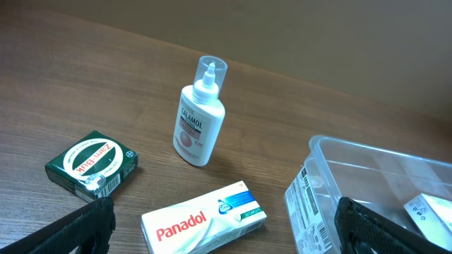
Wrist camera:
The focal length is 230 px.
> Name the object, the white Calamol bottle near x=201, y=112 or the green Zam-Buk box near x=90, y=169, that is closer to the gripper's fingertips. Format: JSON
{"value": "white Calamol bottle"}
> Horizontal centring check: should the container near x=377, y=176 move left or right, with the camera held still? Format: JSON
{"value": "left"}
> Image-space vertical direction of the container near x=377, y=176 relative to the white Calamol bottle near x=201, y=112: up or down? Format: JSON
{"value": "down"}
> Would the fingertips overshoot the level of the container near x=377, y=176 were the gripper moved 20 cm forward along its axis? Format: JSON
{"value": true}
